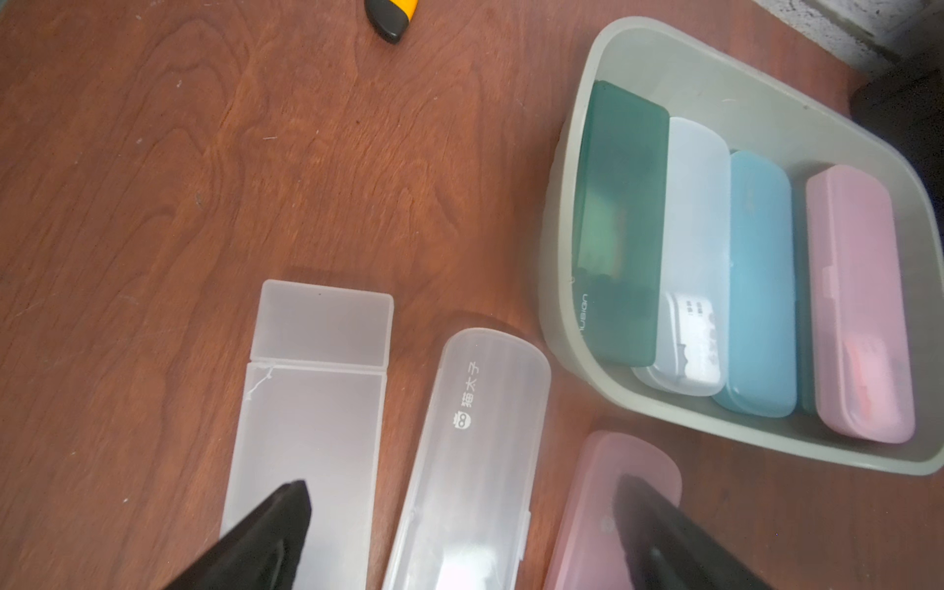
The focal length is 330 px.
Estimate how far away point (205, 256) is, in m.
0.198
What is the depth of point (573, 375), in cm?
24.3
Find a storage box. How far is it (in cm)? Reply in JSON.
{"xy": [772, 121], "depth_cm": 27.8}
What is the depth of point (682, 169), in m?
0.280
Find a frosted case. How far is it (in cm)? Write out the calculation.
Location: (460, 537)
Endpoints: (417, 454), (532, 483)
Apparent size = sqrt((532 - 417)^2 + (483 - 454)^2) = 119 px
Actual size ≈ 7.5 cm
Distance = focal length * actual size / apparent size = 330 * 7.5 / 119 = 20.8 cm
